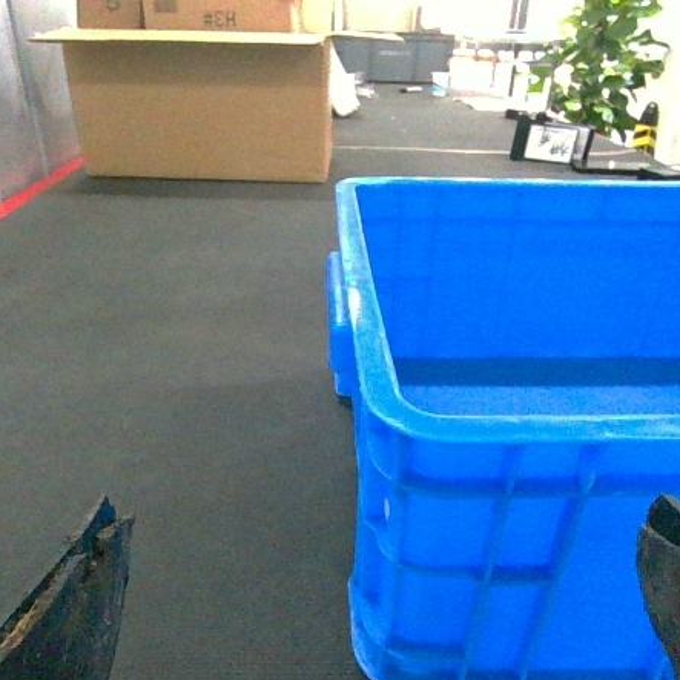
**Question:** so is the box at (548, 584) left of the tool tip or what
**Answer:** No

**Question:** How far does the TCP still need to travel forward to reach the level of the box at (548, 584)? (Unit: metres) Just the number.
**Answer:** 0.100

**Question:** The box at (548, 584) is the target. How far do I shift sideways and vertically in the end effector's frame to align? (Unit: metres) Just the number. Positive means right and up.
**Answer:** (0.080, -0.129)

